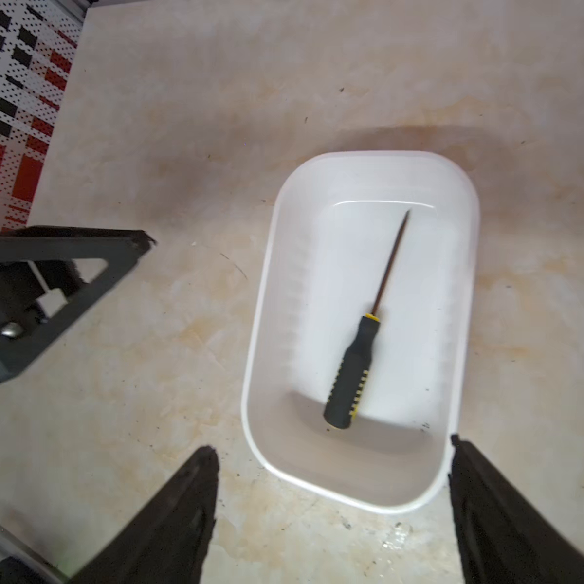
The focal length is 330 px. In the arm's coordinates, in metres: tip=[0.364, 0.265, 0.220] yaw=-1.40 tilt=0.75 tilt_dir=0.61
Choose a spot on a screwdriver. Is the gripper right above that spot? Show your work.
Screwdriver: pixel (358, 355)
Going straight down, the gripper lands at: (418, 402)
Error right in the picture ~ -0.046 m
Error up in the picture ~ 0.035 m
Picture right, in the arm's axes = (cos(yaw), sin(yaw)) = (cos(-1.40), sin(-1.40)) = (0.170, -0.985)
Picture up, in the arm's axes = (-sin(yaw), cos(yaw)) = (0.985, 0.170)
Move = error right * picture right + error up * picture up = -0.046 * (0.170, -0.985) + 0.035 * (0.985, 0.170) = (0.027, 0.051) m
Goal = tip + move = (0.364, 0.265) + (0.027, 0.051) = (0.391, 0.316) m
Length of the move = sqrt(0.027**2 + 0.051**2) = 0.058 m
Lined up (within 0.02 m)? 0.058 >= 0.02, so no
